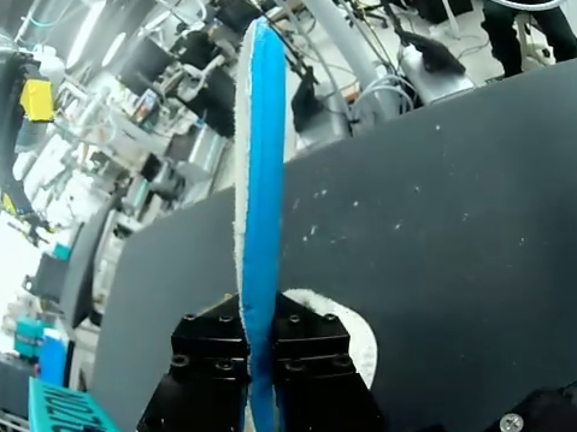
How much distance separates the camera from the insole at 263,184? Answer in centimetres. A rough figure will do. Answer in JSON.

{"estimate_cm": 7}

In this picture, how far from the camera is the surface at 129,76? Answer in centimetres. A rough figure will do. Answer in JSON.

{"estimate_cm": 165}

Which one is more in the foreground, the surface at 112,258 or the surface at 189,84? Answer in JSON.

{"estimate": "surface at 189,84"}

